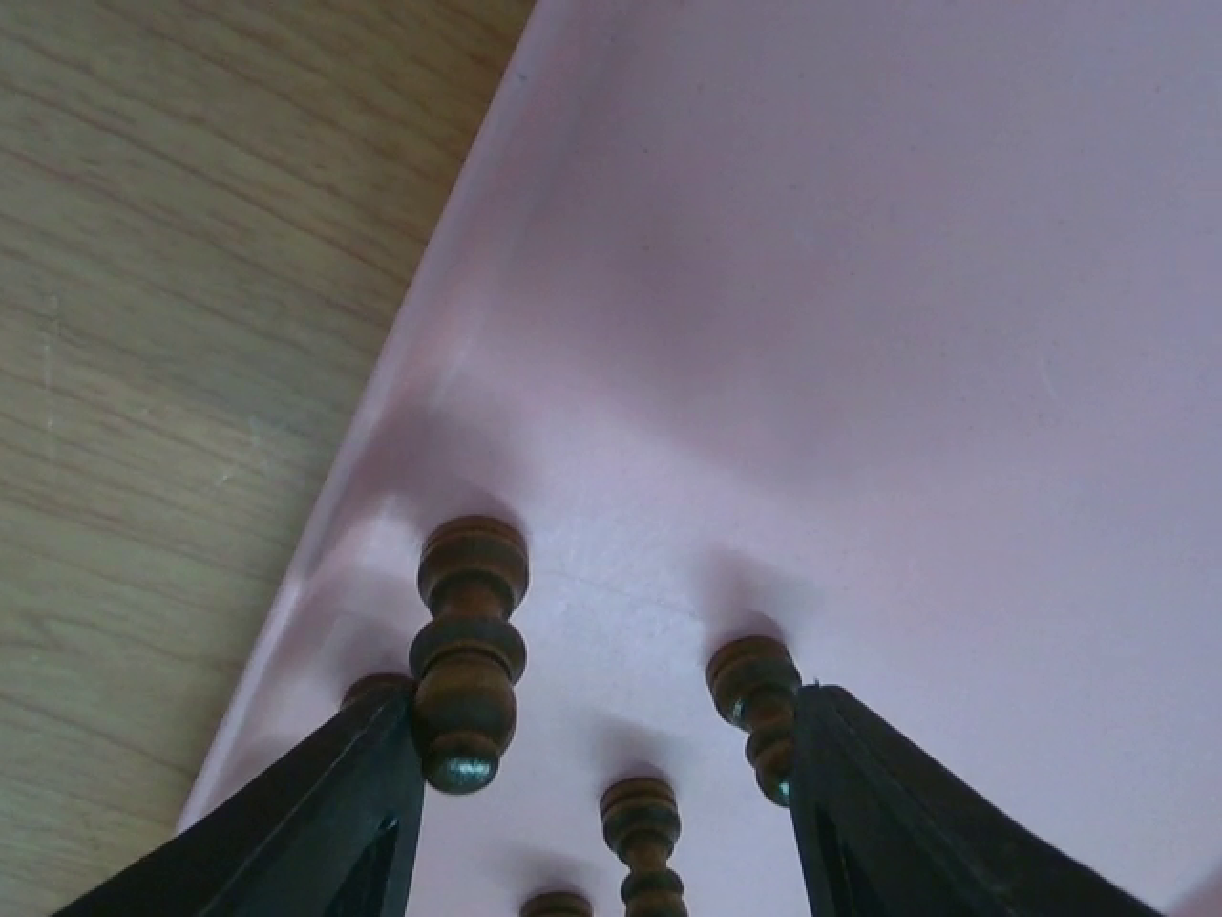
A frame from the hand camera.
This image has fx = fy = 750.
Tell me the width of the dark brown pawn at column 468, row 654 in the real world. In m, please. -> 0.014 metres
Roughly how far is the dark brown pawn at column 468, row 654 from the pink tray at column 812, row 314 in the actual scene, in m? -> 0.066 metres
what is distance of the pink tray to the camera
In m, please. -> 0.107 metres
